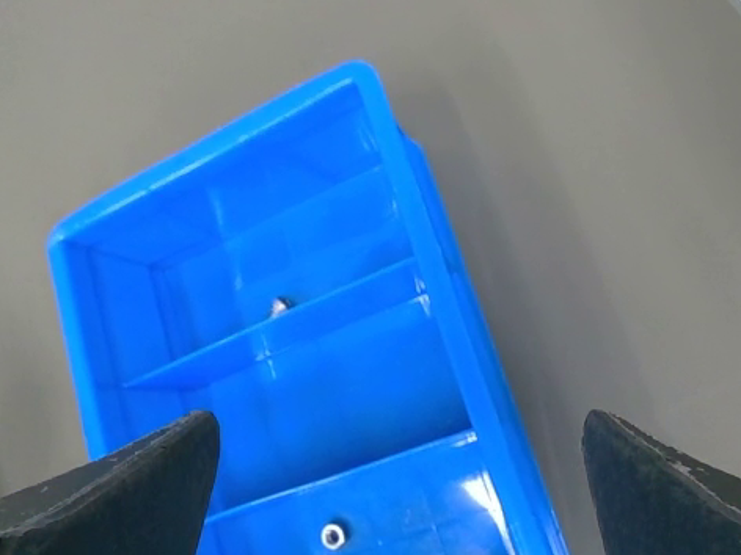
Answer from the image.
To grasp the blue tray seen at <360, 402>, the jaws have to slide left.
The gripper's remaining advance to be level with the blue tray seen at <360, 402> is 11.4 cm.
